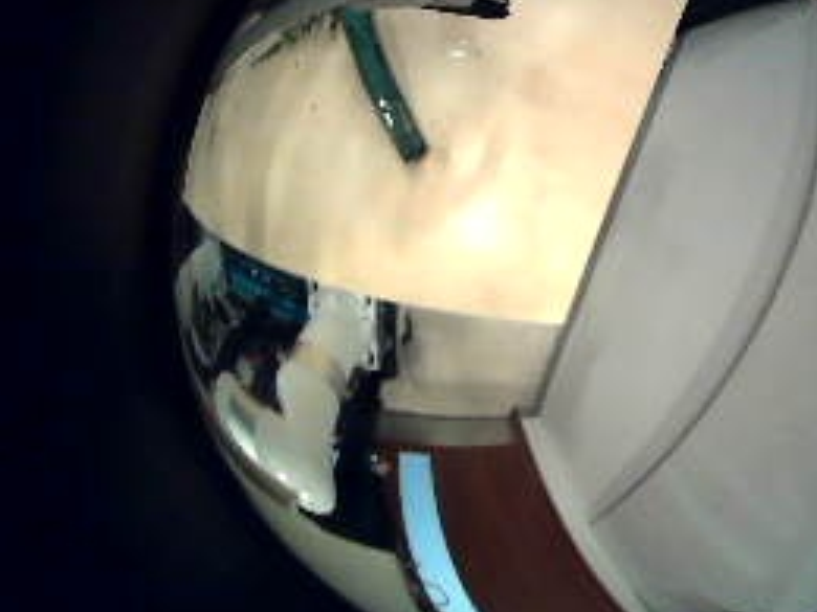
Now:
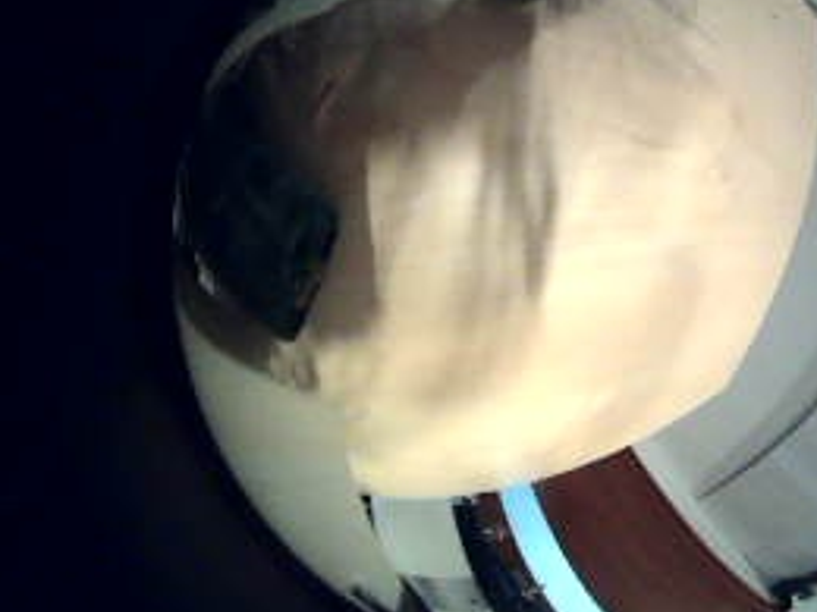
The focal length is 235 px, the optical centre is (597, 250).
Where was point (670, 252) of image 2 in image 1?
[504, 192]
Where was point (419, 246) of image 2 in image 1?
[442, 164]
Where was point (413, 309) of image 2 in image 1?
[433, 177]
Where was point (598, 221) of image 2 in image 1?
[482, 173]
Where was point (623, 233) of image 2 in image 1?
[488, 179]
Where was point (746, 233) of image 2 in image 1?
[546, 201]
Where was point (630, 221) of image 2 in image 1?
[491, 176]
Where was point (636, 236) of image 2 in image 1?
[492, 181]
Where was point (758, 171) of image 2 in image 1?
[552, 177]
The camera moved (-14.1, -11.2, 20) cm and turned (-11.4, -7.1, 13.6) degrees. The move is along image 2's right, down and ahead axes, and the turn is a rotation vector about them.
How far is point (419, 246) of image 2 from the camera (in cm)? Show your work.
In image 1: (442, 164)
Lens distortion: too large to triangulate
Estimated depth ≈ 5.2 cm
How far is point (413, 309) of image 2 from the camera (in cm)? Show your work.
In image 1: (433, 177)
Lens distortion: too large to triangulate
Estimated depth ≈ 5.7 cm
